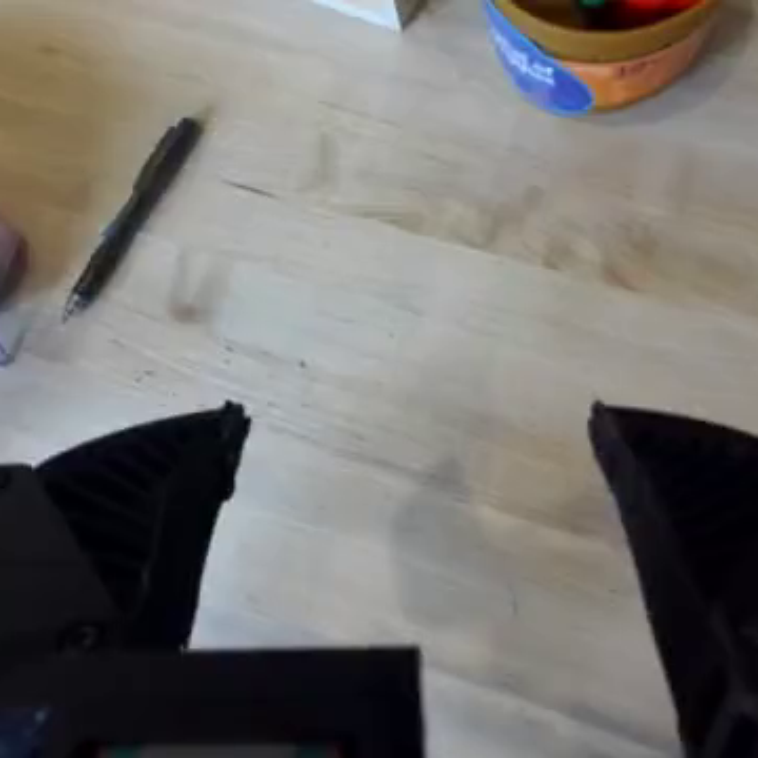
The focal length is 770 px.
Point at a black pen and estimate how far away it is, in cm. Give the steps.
Location: (171, 154)
Edge pixels: (63, 320), (192, 120)
Apparent span = sqrt((192 - 63)**2 + (320 - 120)**2) = 238 px
True span ~ 14.6 cm
Distance from the camera = focal length * true span / apparent span = 770 * 14.6 / 238 = 47.2 cm
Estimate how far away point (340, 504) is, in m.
0.42
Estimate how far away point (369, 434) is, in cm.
42.9
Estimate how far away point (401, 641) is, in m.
0.41
